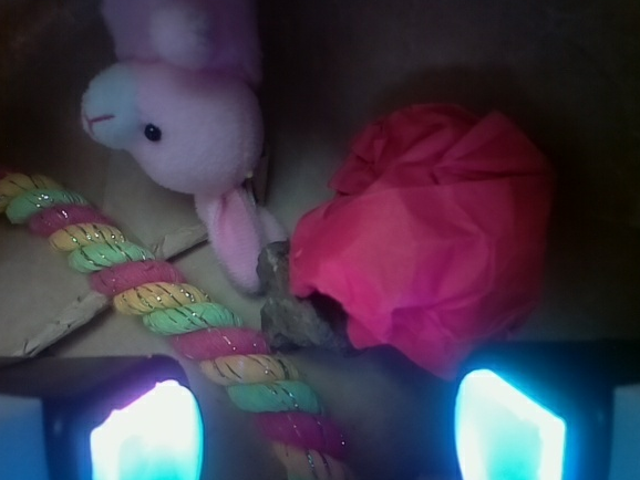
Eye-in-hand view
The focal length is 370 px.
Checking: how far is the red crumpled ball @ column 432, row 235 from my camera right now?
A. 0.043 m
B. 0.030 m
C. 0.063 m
C
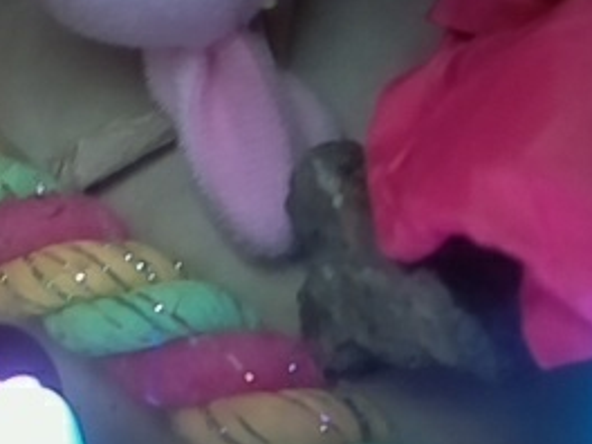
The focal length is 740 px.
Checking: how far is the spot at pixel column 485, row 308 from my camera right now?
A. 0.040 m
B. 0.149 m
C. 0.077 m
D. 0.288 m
C
